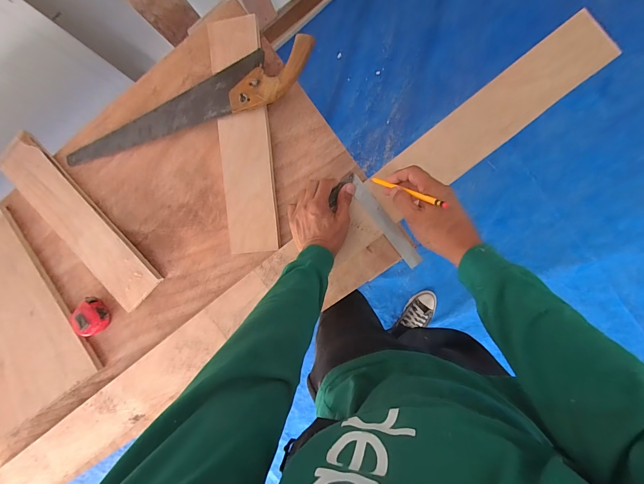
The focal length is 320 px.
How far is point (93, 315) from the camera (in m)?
0.633
